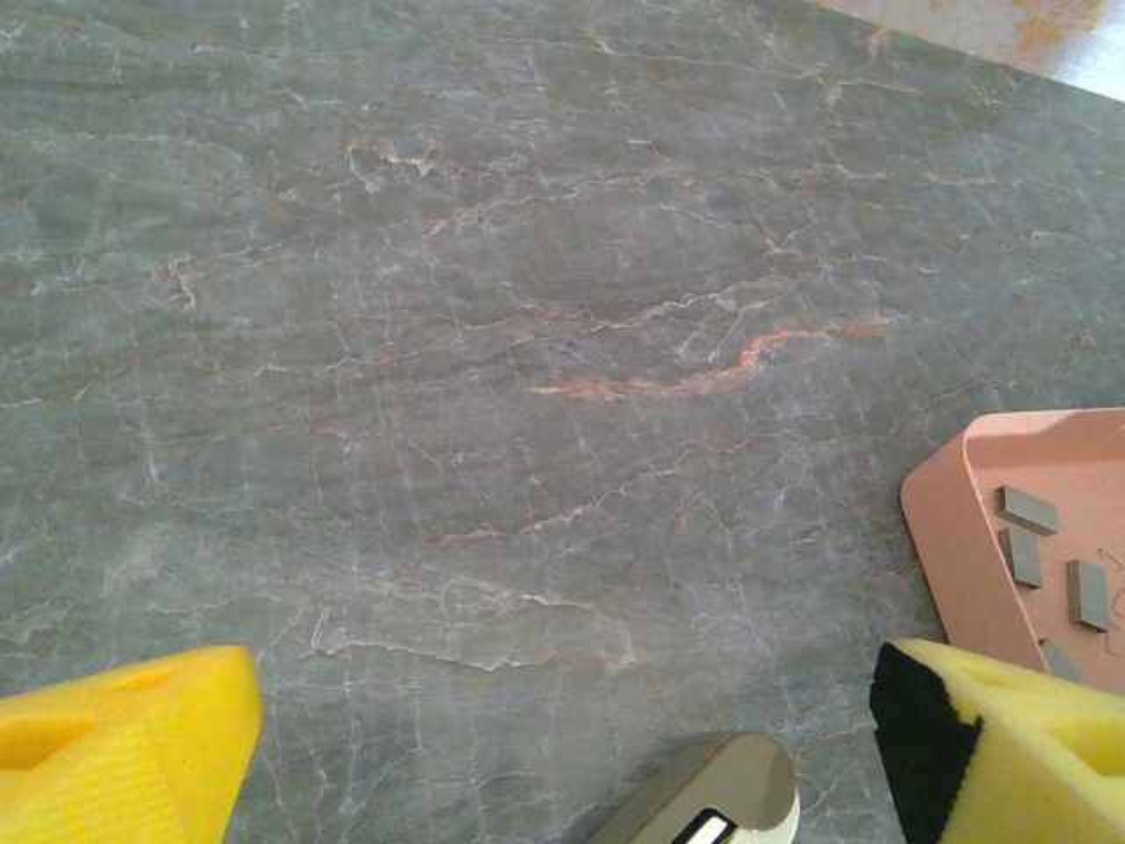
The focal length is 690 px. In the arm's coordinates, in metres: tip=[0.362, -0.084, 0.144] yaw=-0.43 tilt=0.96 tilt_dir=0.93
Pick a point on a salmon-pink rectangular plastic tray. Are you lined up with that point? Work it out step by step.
Salmon-pink rectangular plastic tray: pixel (1060, 456)
Where the gripper would land if lowered straight down: (443, 733)
Error right in the picture ~ 0.266 m
Error up in the picture ~ 0.115 m
Picture right, in the arm's axes = (cos(yaw), sin(yaw)) = (cos(-0.43), sin(-0.43)) = (0.909, -0.417)
Picture up, in the arm's axes = (-sin(yaw), cos(yaw)) = (0.417, 0.909)
Move = error right * picture right + error up * picture up = 0.266 * (0.909, -0.417) + 0.115 * (0.417, 0.909) = (0.290, -0.006) m
Target = tip + move = (0.362, -0.084) + (0.290, -0.006) = (0.652, -0.090) m
Length of the move = sqrt(0.290**2 + (-0.006)**2) = 0.290 m
Lined up (within 0.02 m)? 0.290 >= 0.02, so no
